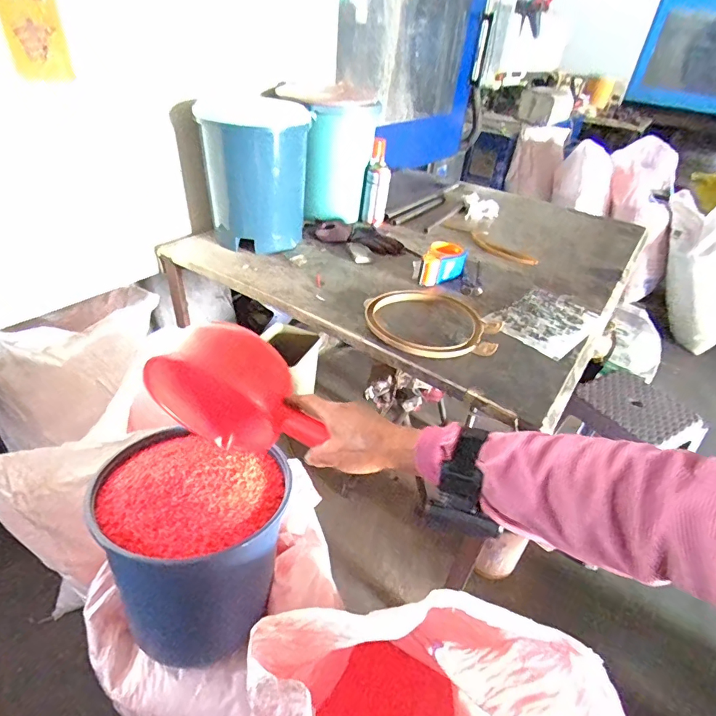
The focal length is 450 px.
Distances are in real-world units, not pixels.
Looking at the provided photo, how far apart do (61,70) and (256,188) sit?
15.44 inches

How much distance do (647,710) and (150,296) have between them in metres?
1.661

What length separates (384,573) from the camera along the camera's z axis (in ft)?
4.337

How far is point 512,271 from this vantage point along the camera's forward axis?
3.792ft

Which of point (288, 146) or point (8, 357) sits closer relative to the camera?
point (8, 357)

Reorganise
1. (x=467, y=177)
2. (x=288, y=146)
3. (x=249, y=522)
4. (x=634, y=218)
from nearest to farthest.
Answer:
(x=249, y=522) → (x=288, y=146) → (x=634, y=218) → (x=467, y=177)

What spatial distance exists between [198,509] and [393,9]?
1738mm

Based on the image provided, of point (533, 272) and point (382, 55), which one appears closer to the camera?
point (533, 272)

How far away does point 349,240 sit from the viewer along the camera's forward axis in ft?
3.910

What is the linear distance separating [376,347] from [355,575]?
0.812 meters

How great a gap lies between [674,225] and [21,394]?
8.501 feet

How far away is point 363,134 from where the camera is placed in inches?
50.18

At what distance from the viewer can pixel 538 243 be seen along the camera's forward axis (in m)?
1.333

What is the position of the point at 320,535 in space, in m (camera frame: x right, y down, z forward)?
(-0.067, 0.321, 0.816)

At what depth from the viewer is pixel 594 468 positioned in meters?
0.342

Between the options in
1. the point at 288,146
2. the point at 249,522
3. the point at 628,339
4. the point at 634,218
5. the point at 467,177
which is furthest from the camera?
the point at 467,177

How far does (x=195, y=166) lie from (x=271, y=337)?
30.23 inches

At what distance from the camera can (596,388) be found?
1.316 metres

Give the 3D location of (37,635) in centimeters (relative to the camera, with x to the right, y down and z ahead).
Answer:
(-81.2, 70.3, 114.5)

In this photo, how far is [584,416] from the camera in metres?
1.284

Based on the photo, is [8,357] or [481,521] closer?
[481,521]

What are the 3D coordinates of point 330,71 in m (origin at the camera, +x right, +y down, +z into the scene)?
(-0.079, -0.824, 1.303)

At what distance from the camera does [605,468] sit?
0.338 m
